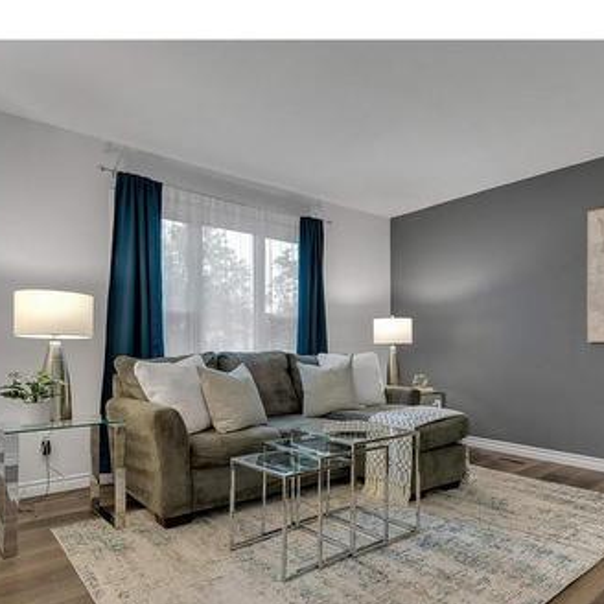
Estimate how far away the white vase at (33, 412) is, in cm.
302.8
